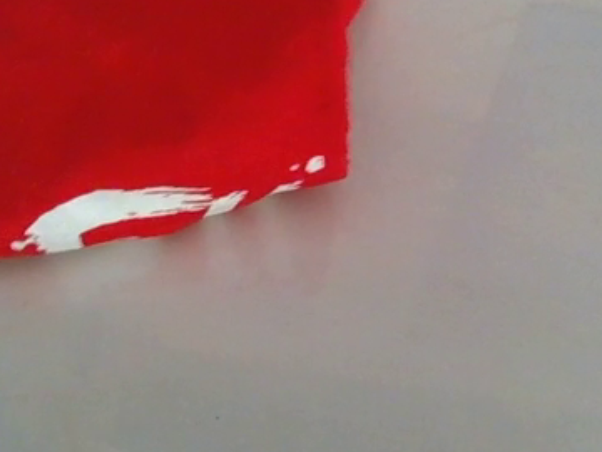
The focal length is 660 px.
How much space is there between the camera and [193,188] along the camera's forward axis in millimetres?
172

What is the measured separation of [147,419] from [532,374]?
102mm

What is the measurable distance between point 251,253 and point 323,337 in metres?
0.033

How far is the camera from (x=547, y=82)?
0.245m

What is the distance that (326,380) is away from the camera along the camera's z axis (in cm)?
17.5

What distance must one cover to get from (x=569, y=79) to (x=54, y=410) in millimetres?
209

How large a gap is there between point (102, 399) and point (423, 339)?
8.6 cm

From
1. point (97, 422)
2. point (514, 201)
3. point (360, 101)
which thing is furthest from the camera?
point (360, 101)

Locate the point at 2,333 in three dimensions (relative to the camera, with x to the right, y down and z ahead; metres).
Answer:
(-0.080, 0.029, 0.178)

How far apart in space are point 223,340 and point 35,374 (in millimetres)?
49

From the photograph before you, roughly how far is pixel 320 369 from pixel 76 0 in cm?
12.4

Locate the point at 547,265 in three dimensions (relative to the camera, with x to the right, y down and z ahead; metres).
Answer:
(0.075, 0.012, 0.199)

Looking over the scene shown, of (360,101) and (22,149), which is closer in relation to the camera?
(22,149)

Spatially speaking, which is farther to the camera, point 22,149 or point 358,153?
point 358,153

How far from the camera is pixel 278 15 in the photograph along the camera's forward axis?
0.582 ft

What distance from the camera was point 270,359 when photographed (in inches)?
6.99

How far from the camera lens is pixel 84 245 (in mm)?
180

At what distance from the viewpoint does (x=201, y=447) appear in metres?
0.164

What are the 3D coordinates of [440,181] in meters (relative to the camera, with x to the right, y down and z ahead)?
(0.046, -0.015, 0.215)

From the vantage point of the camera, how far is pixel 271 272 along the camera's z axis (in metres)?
0.193

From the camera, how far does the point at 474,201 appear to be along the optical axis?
0.211 metres

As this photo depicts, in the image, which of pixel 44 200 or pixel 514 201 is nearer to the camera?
pixel 44 200

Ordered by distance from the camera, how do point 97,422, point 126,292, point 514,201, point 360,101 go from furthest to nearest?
point 360,101 → point 514,201 → point 126,292 → point 97,422
